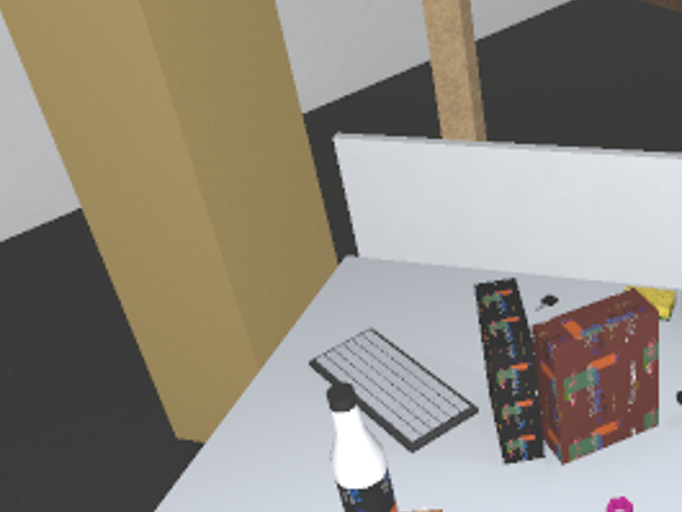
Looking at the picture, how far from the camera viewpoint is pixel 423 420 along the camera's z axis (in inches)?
61.17

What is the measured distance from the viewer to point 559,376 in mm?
1348

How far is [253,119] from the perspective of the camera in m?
2.547

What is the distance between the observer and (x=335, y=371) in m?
1.699

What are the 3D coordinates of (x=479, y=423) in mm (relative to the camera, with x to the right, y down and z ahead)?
(213, 258, 1548)

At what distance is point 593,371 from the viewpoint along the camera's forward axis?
1364 millimetres

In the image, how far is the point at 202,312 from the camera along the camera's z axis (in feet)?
8.558

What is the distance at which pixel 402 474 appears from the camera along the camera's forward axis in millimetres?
1488

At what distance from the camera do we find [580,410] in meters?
1.392

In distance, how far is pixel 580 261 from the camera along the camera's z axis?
73.95 inches
